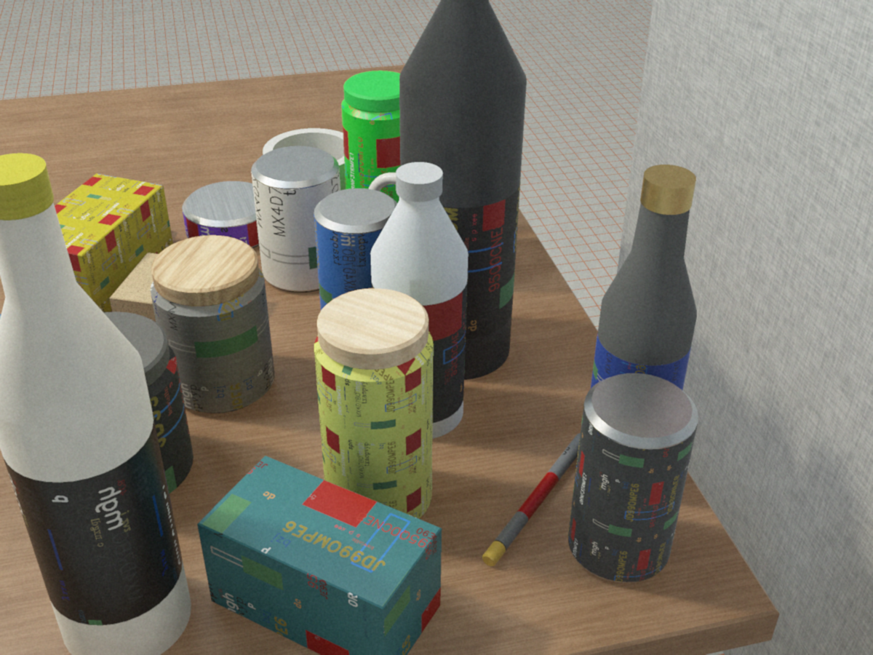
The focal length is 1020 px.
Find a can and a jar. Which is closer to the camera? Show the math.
Can: at (291, 212), depth ≈ 85.1 cm
Jar: at (377, 397), depth ≈ 59.9 cm
Compare the depths: 59.9 < 85.1
Closer to the camera: jar
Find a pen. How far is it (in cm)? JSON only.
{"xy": [531, 503], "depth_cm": 68.4}
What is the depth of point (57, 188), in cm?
105.3
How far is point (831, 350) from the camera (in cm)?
108.8
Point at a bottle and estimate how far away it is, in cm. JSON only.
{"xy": [81, 441], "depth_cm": 48.9}
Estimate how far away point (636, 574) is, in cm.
63.4
